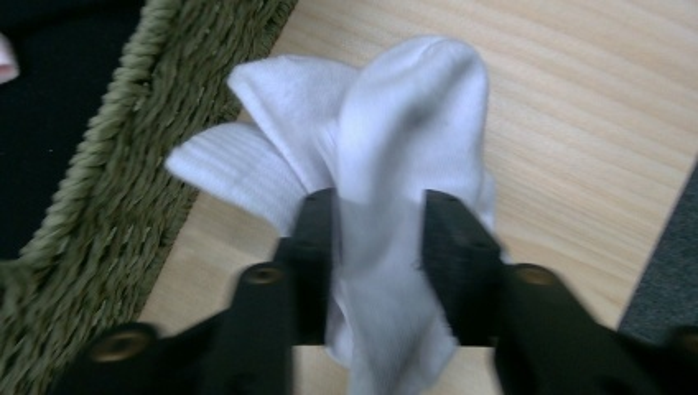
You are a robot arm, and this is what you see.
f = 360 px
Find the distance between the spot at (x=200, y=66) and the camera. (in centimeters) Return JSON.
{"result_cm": 11.7}
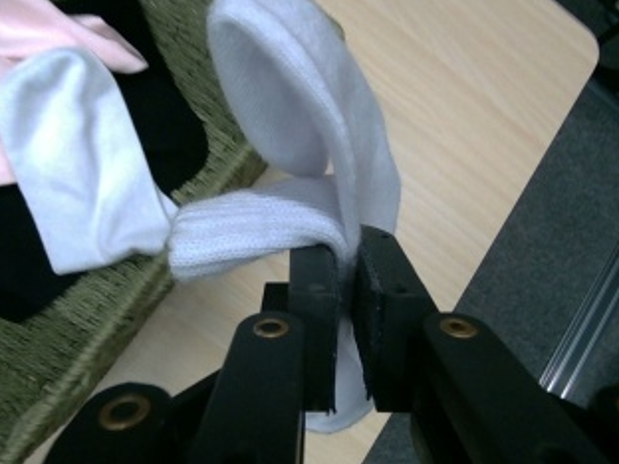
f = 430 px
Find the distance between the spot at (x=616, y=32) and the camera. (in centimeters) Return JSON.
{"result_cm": 99.4}
